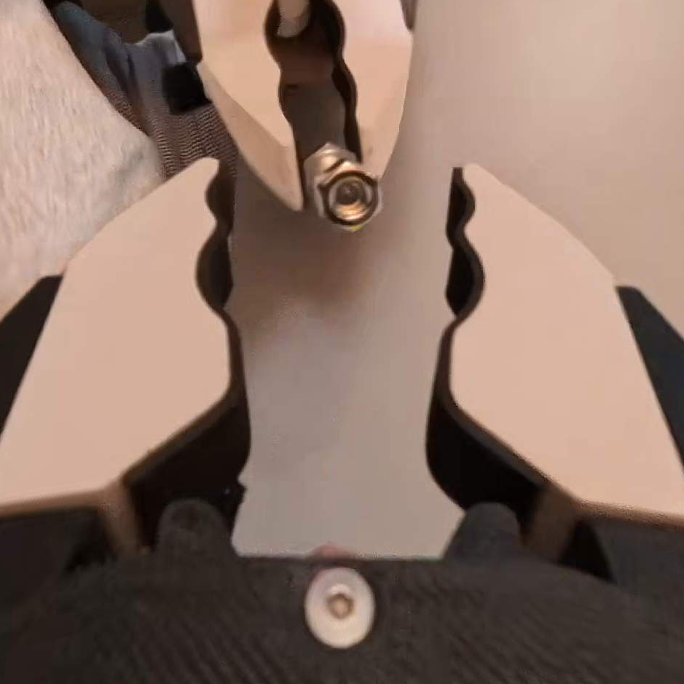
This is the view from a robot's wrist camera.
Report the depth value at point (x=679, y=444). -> The depth is 7.4 cm.
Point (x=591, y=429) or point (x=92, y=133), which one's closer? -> The nearer one is point (x=591, y=429).
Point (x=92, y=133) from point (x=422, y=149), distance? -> Close to 17.6 cm.
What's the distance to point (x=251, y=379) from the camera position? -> About 28.5 cm from the camera.
